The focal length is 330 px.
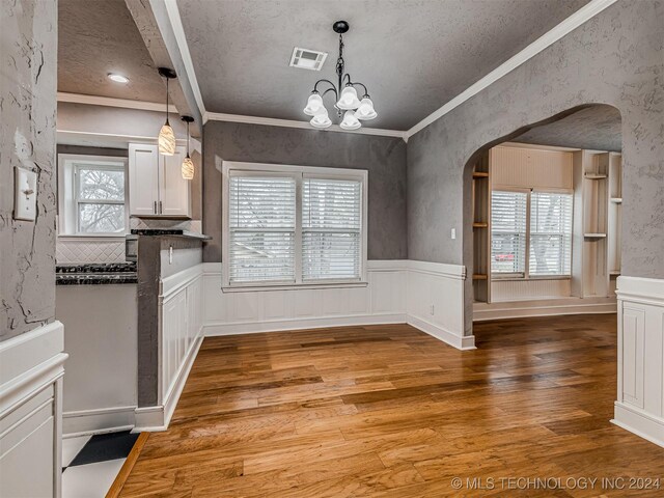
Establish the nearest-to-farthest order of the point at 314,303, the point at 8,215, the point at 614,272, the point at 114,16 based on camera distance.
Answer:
the point at 8,215, the point at 114,16, the point at 314,303, the point at 614,272

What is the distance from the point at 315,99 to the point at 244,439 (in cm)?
239

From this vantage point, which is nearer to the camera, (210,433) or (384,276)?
(210,433)

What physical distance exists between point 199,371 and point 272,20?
9.57 feet

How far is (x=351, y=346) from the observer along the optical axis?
368 centimetres

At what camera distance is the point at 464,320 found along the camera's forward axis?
362 cm

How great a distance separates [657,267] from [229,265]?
3.90 metres

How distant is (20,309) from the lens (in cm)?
77

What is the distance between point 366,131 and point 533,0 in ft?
8.28

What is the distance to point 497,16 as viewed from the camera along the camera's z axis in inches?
91.6

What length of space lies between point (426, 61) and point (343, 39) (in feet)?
2.66

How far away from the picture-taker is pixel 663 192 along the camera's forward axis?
1837 mm

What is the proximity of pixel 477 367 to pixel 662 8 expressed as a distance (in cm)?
279

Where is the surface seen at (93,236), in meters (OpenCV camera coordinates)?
(-2.90, -0.16, 4.00)

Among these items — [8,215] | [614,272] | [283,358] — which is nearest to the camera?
[8,215]

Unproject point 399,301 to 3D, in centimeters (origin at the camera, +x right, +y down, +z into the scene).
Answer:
(98, 76, 475)

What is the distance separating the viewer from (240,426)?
2080mm

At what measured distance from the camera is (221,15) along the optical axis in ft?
7.68

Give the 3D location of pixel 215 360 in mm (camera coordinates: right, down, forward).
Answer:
(-1148, 1097, 3234)

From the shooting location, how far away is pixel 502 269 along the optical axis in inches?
202

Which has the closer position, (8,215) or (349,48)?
(8,215)

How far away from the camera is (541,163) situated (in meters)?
5.21

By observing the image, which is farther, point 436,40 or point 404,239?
point 404,239
